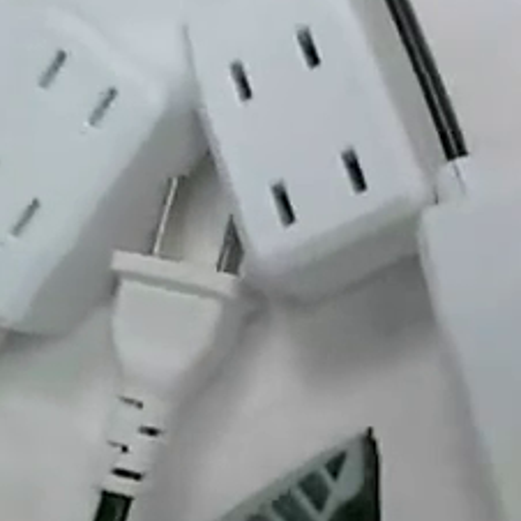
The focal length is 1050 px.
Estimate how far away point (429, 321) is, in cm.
15.8
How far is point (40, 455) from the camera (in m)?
0.172
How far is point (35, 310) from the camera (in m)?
0.160
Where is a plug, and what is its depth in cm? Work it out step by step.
Location: (307, 134)
Endpoints: (214, 157), (384, 86)
Size in pixels = √((384 - 214)² + (157 - 86)²) = 184 px
Physical size ≈ 2.6 cm
Depth = focal length · physical size / size in pixels = 1050 · 2.6 / 184 = 14.8 cm
